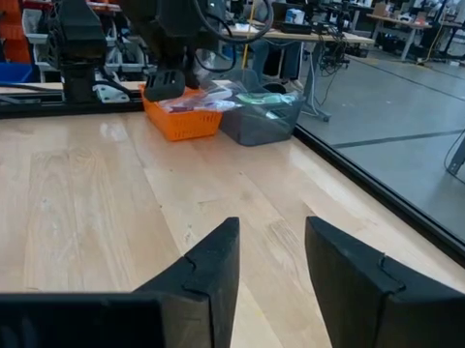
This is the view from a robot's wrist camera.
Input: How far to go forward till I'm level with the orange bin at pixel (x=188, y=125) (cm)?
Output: 42.0
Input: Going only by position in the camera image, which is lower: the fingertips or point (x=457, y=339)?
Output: point (x=457, y=339)
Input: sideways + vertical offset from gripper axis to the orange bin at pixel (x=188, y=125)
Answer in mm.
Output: 98 to the left, then 49 down
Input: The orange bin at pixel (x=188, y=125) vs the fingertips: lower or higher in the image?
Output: higher
